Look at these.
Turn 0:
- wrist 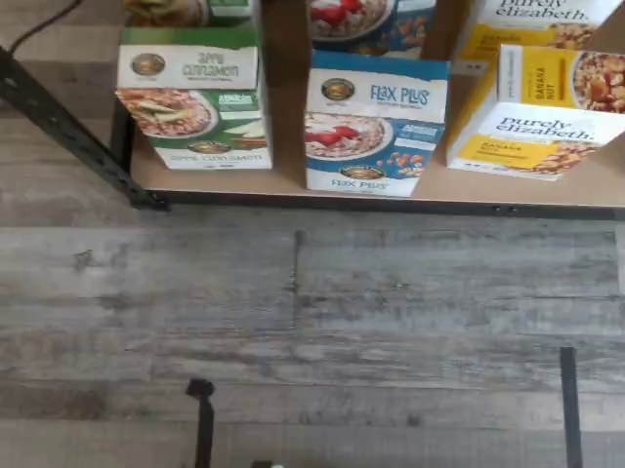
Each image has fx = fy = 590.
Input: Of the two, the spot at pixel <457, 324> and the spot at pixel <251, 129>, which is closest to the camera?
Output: The spot at pixel <251, 129>
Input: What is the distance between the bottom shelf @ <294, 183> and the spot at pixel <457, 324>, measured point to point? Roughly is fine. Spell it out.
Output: Twenty-eight centimetres
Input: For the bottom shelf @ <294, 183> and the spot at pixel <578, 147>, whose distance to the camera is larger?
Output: The bottom shelf @ <294, 183>
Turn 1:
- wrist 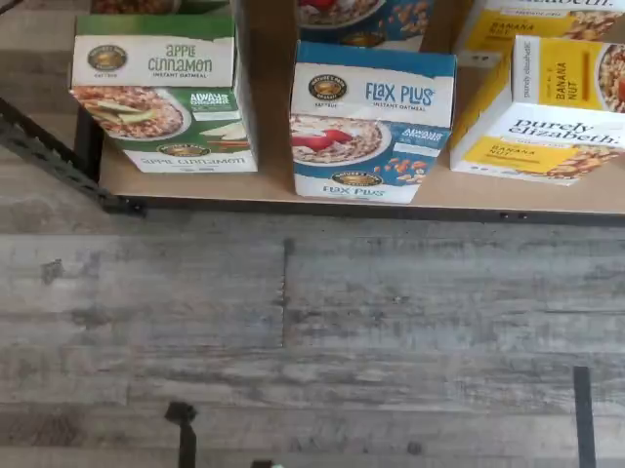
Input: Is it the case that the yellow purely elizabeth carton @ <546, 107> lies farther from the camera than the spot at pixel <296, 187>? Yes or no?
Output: No
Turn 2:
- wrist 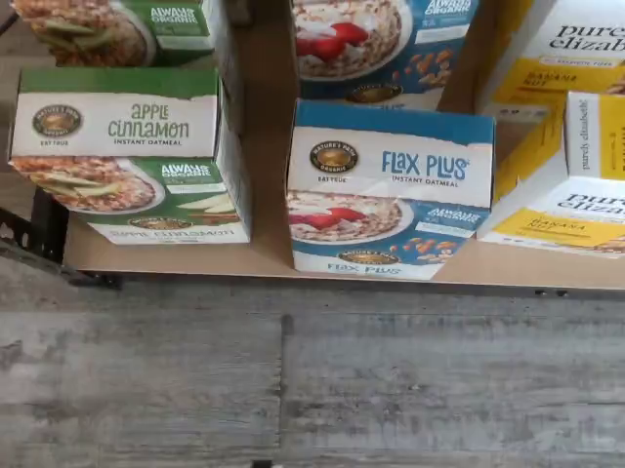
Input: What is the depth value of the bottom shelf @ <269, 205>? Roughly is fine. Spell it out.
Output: Fifty-six centimetres
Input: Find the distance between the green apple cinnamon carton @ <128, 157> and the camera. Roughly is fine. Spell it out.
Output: Thirty-five centimetres
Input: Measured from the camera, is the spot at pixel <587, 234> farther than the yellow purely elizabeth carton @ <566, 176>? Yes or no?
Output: Yes
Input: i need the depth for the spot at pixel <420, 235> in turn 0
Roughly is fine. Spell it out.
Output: Seventy-eight centimetres
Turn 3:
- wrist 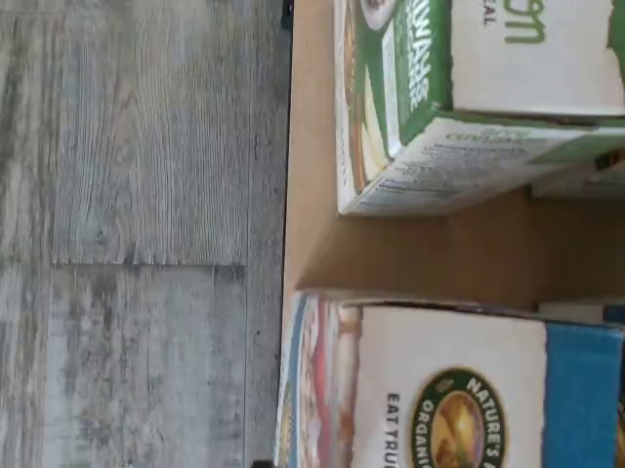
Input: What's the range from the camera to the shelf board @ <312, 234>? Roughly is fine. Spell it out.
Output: Thirty-three centimetres
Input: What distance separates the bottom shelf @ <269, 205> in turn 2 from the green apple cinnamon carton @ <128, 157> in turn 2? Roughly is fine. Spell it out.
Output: Twenty-one centimetres
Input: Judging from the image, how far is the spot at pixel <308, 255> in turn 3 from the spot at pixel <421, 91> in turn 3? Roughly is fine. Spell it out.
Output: Twenty centimetres
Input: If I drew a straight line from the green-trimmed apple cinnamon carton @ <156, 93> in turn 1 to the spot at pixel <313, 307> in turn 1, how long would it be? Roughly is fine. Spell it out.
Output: Thirty-four centimetres
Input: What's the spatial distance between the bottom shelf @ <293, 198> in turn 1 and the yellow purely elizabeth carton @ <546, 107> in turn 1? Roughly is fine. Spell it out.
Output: Twenty-eight centimetres
